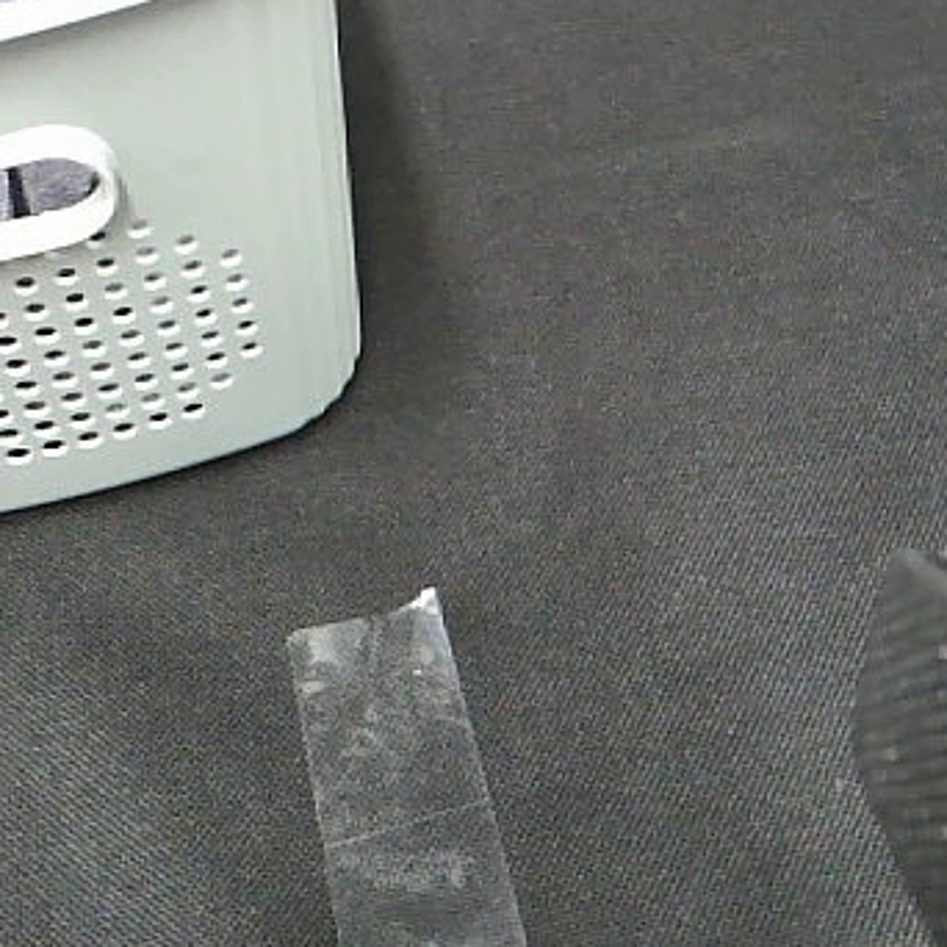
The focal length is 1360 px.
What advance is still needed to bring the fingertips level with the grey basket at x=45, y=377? 9.2 in
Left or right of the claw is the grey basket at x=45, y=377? left
